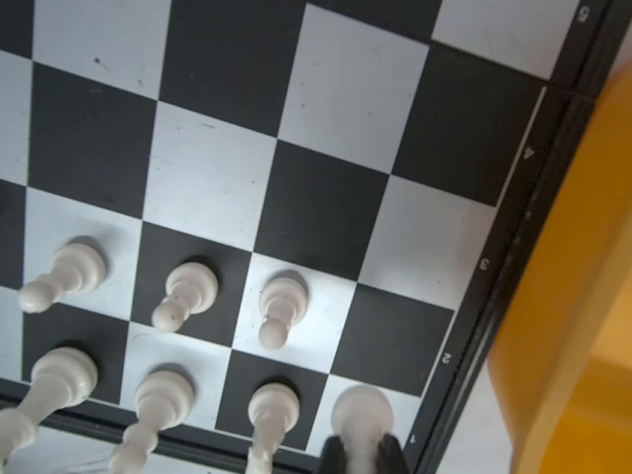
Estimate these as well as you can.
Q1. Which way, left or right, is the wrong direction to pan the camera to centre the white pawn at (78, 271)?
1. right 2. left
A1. 1. right

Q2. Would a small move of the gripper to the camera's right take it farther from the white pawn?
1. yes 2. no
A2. 1. yes

